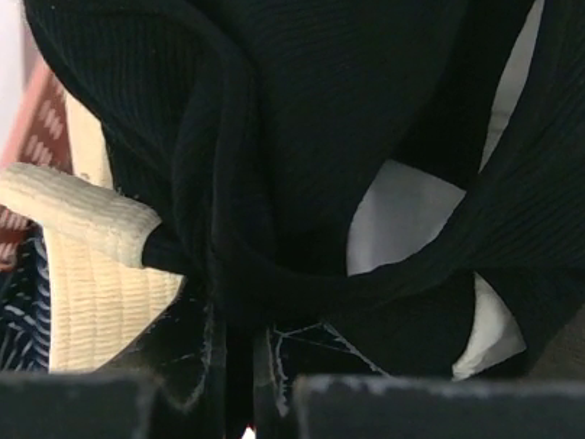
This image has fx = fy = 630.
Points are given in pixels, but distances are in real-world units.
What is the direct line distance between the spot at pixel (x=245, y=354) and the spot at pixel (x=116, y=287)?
~6 cm
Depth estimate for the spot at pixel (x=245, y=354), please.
~9 cm
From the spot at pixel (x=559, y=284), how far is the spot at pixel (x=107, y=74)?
~10 cm
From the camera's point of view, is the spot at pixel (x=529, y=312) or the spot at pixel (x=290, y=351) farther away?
the spot at pixel (x=529, y=312)
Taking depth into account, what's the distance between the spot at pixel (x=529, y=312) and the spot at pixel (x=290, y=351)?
~7 cm
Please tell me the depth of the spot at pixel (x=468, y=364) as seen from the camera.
~14 cm
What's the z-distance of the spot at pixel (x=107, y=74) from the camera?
~12 cm
